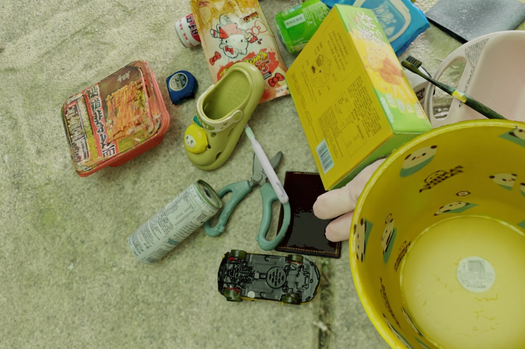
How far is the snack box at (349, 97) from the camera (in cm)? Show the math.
Edge pixels: (334, 6), (403, 144)
Physical span ≈ 21.4 cm
Span in the image = sqrt((403 - 334)^2 + (144 - 6)^2) = 154 px
Focal length ≈ 500 px
Depth = focal length * physical span / span in the image = 500 * 21.4 / 154 = 69.5 cm
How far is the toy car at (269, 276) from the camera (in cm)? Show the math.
Edge pixels: (217, 274), (320, 282)
Physical span ≈ 14.3 cm
Span in the image = sqrt((320 - 217)^2 + (282 - 274)^2) = 103 px
Depth = focal length * physical span / span in the image = 500 * 14.3 / 103 = 69.4 cm
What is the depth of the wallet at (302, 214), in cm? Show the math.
Edge pixels: (307, 172), (307, 255)
Physical span ≈ 12.1 cm
Span in the image = 255 - 172 = 83 px
Depth = focal length * physical span / span in the image = 500 * 12.1 / 83 = 72.9 cm
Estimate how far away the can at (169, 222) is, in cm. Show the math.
Edge pixels: (134, 255), (214, 189)
Physical span ≈ 15.7 cm
Span in the image = sqrt((214 - 134)^2 + (255 - 189)^2) = 104 px
Depth = focal length * physical span / span in the image = 500 * 15.7 / 104 = 75.5 cm
